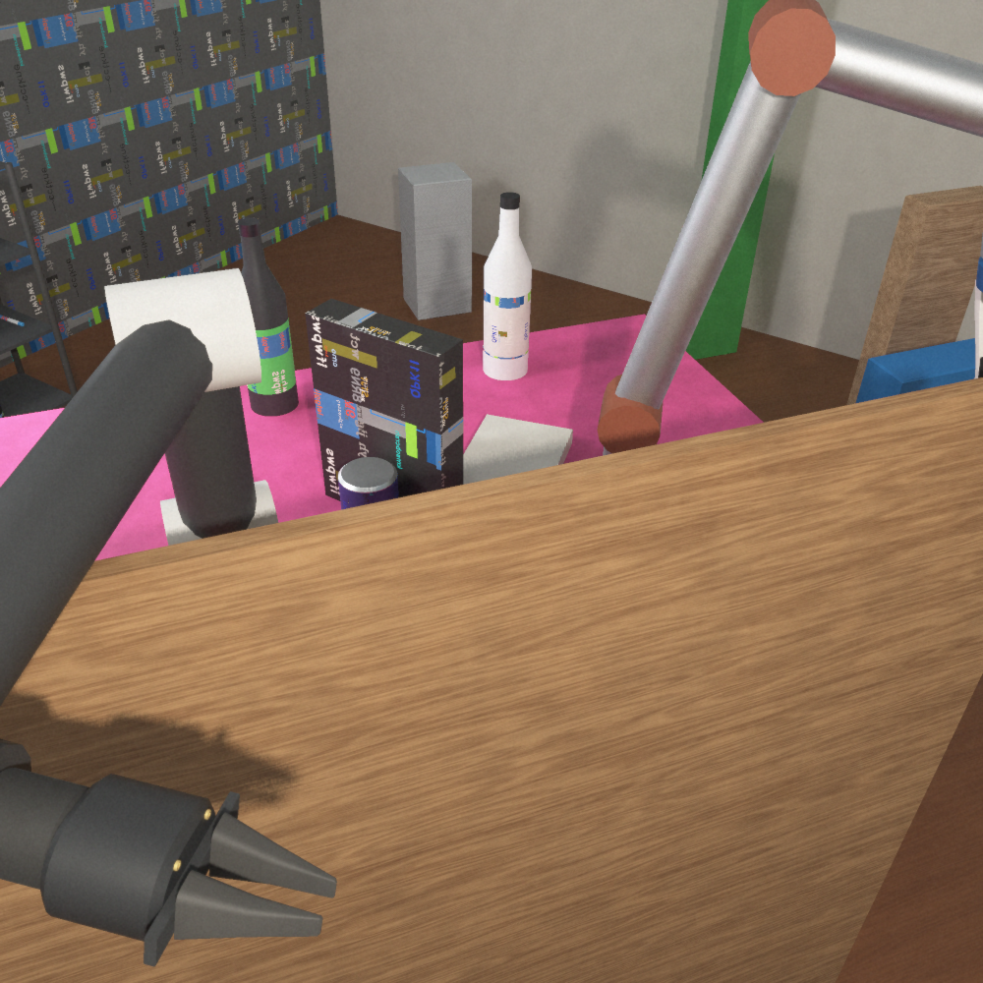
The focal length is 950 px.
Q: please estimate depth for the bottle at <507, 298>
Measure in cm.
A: around 149.9 cm
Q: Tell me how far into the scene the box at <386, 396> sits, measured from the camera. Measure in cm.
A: around 115.6 cm
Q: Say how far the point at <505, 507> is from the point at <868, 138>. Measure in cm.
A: around 287.6 cm
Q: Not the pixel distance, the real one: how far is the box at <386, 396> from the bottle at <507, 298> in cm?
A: around 42.1 cm
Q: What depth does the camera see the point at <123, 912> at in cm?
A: around 44.1 cm
